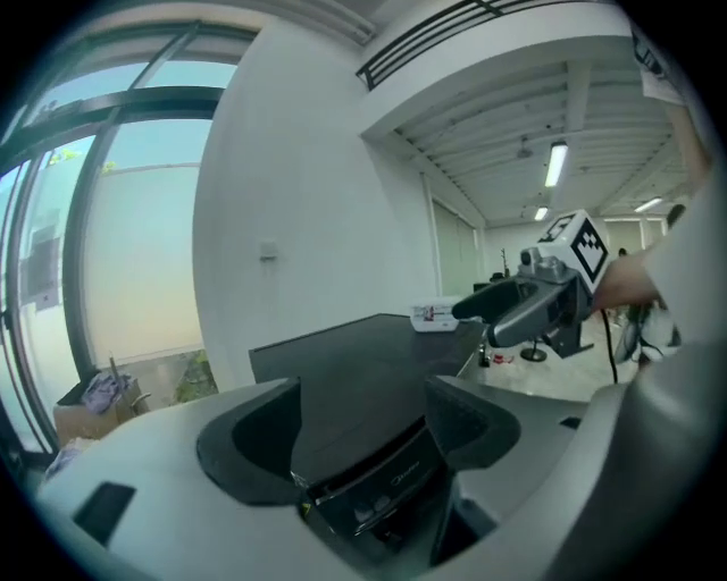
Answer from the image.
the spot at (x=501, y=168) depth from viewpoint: 74 inches
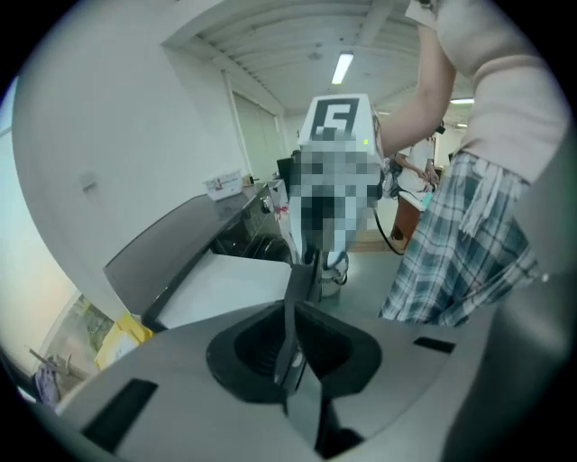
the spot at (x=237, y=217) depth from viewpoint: 14 inches
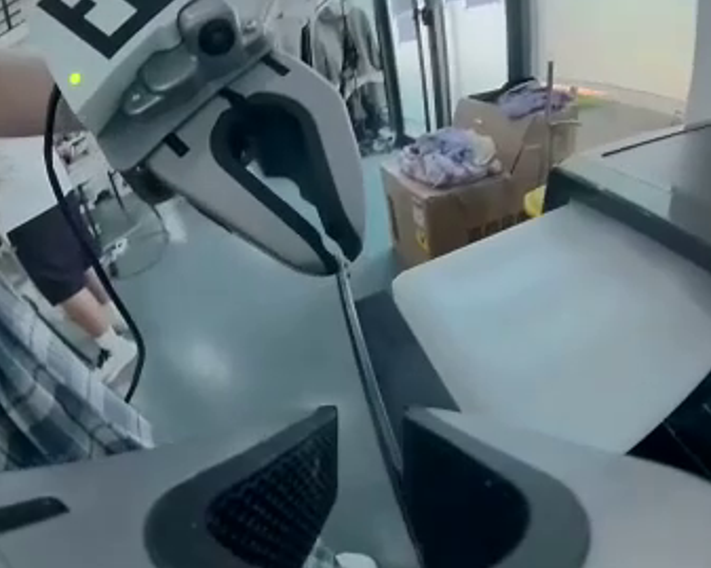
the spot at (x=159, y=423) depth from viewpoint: 44 inches
